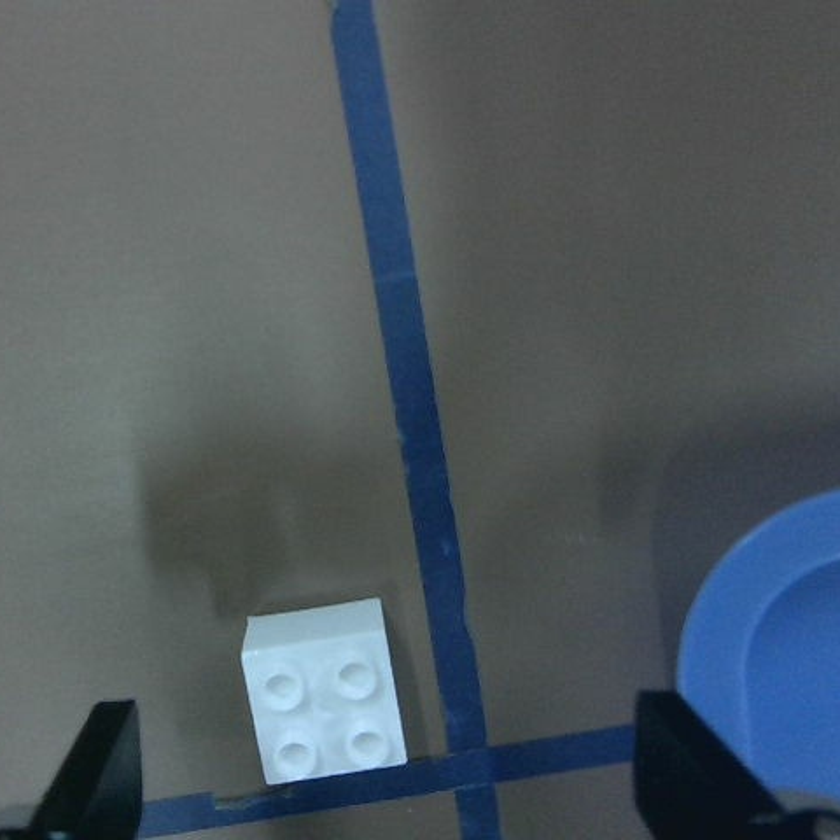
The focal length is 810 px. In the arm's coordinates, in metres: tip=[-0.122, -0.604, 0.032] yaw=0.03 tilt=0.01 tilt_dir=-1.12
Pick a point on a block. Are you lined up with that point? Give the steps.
Block: pixel (328, 690)
Going straight down, the gripper lands at: (375, 680)
Gap right in the image ≈ -0.010 m
Gap up in the image ≈ -0.003 m
Image right, in the arm's axes = (cos(yaw), sin(yaw)) = (cos(0.03), sin(0.03)) = (1.000, 0.030)
Image up, in the arm's axes = (-sin(yaw), cos(yaw)) = (-0.030, 1.000)
Move = gap right * image right + gap up * image up = -0.010 * (1.000, 0.030) + (-0.003) * (-0.030, 1.000) = (-0.010, -0.003) m
Goal = tip + move = (-0.122, -0.604) + (-0.010, -0.003) = (-0.132, -0.607) m
Distance to move = sqrt((-0.010)^2 + (-0.003)^2) = 0.010 m
Lined up (within 0.02 m)? 0.010 < 0.02, so yes
